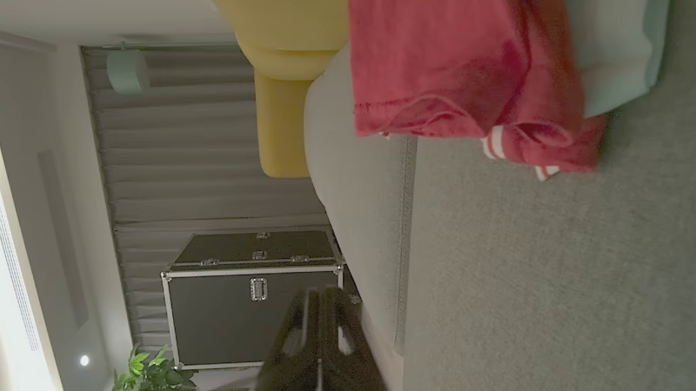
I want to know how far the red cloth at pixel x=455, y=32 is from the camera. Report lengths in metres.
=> Looks like 0.172 metres.
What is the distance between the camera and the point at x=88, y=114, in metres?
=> Estimated at 3.450 metres.
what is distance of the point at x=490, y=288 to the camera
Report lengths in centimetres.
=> Its depth is about 23.0 centimetres.
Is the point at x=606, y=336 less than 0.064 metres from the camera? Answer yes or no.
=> No
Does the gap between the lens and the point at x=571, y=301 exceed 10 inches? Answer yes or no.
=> No
